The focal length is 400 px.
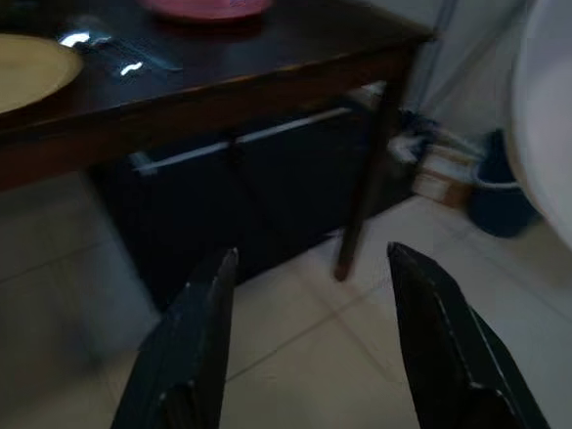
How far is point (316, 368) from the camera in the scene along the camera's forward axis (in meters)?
0.908

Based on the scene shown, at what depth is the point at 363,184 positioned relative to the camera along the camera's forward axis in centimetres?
83.9

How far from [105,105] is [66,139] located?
0.182ft

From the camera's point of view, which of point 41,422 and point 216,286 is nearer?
point 216,286

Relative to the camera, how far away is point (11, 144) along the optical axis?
38.8 centimetres

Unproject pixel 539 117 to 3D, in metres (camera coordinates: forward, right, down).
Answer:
(0.178, 0.113, -0.043)

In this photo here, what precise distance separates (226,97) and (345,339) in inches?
26.85

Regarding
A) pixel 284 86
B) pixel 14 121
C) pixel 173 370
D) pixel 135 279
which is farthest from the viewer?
pixel 135 279

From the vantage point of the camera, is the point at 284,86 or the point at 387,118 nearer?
the point at 284,86

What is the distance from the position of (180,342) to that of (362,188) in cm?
79.7

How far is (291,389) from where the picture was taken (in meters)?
0.870

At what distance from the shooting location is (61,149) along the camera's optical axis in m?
0.426

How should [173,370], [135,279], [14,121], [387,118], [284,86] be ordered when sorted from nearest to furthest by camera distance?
[173,370]
[14,121]
[284,86]
[387,118]
[135,279]

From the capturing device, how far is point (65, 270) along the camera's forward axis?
99.7 centimetres

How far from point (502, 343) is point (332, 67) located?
0.557 m

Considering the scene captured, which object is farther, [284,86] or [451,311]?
[284,86]

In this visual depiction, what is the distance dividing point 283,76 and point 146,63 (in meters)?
0.174

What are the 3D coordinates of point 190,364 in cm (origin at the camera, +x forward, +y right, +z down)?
(6.8, -1.6, 2.5)

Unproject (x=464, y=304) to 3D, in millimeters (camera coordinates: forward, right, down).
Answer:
(79, 35, 18)

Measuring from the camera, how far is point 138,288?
98.4cm

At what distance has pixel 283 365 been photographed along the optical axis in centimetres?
90.4

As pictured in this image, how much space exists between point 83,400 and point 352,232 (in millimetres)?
669

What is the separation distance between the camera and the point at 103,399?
2.672 ft
